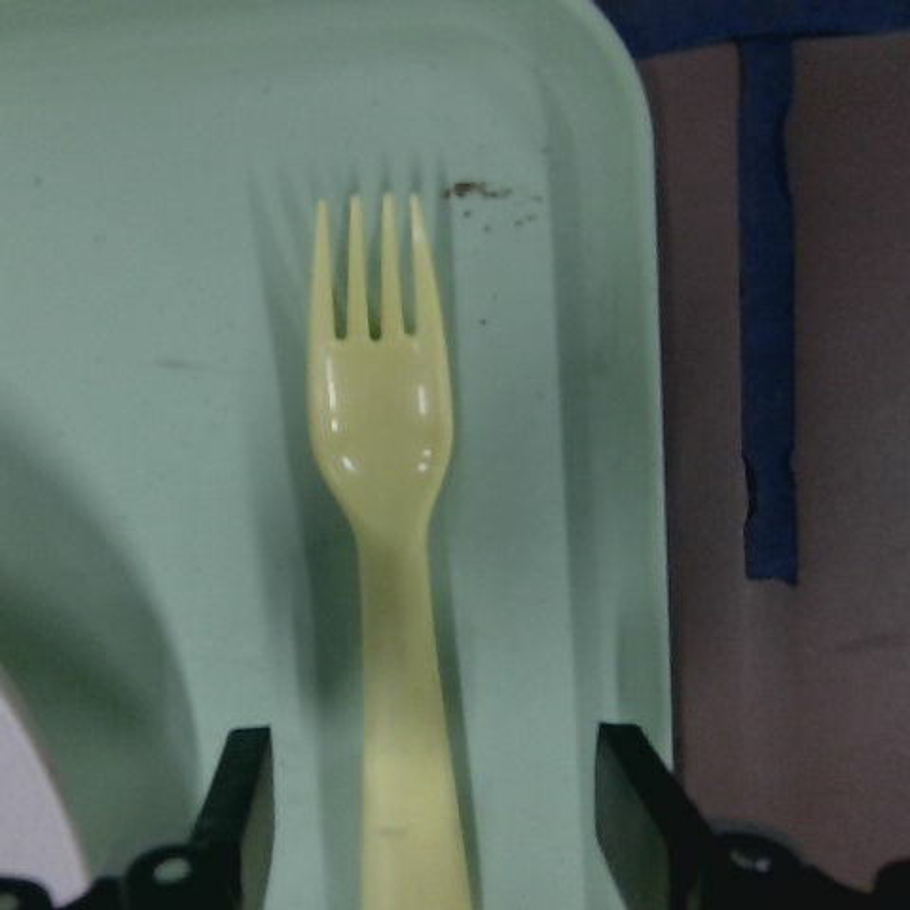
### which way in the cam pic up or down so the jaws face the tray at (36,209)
up

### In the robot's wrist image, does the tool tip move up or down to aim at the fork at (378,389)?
up

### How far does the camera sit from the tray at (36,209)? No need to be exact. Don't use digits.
fifteen centimetres

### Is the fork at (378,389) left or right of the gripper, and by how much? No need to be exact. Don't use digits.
one centimetre to the left

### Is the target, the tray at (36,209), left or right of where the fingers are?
left

